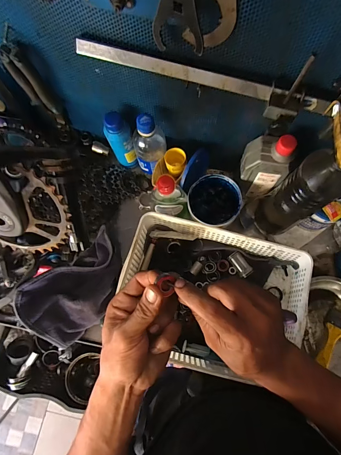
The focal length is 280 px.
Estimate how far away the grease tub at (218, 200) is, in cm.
54.8
